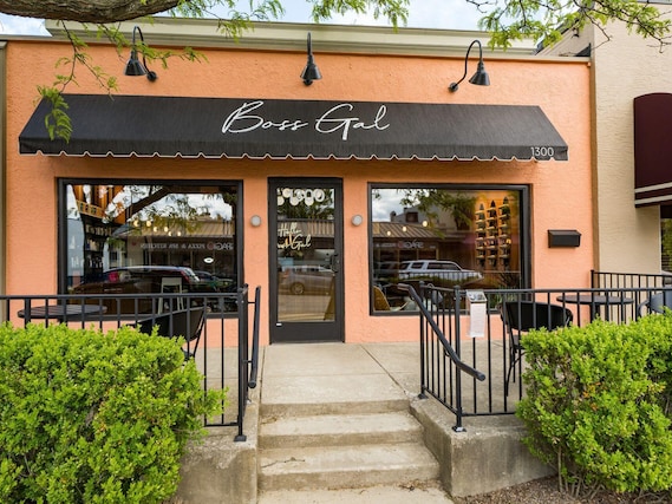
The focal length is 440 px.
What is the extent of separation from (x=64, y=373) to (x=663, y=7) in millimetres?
9029

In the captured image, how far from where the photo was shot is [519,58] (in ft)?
21.2

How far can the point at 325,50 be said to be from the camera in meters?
6.22

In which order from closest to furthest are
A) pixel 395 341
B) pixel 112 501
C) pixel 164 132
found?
pixel 112 501, pixel 164 132, pixel 395 341

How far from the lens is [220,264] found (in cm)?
603

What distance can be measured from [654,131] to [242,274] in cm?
598

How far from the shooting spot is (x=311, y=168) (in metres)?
5.98

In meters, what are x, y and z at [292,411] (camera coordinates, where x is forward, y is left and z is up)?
(3.62, 0.36, -1.32)

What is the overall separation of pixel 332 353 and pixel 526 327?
7.46 ft

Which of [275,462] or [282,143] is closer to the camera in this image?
[275,462]

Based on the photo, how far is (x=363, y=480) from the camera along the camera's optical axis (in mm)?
3050

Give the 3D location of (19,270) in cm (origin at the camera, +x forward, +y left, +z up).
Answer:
(549, 403, -24)

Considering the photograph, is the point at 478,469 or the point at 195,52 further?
the point at 195,52

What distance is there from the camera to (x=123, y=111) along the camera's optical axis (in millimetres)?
5345

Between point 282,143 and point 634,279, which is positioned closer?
point 282,143

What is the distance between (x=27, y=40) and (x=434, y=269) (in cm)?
631

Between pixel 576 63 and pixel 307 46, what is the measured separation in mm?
3969

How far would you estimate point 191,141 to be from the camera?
200 inches

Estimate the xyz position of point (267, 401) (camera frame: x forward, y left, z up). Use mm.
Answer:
(3646, 571, -1248)

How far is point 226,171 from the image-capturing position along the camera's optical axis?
5.84 meters

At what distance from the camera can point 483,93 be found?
21.1 feet

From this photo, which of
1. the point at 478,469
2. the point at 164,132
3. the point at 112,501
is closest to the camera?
the point at 112,501

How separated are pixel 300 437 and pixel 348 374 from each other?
124 centimetres
